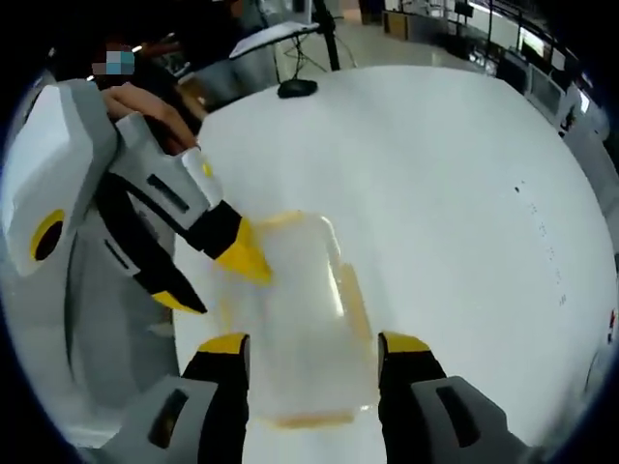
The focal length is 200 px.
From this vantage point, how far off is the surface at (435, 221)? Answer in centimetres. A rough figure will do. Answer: The surface at (435, 221) sits about 22 cm away.
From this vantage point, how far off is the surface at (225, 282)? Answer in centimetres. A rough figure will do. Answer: Depth: 25 cm.
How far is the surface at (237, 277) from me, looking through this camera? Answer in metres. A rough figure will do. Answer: Estimated at 0.25 m.
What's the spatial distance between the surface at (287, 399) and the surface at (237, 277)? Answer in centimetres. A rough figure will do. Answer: My estimate is 16 cm.
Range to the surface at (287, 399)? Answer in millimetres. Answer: Looks like 176 mm.
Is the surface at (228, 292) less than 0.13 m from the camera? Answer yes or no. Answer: No.
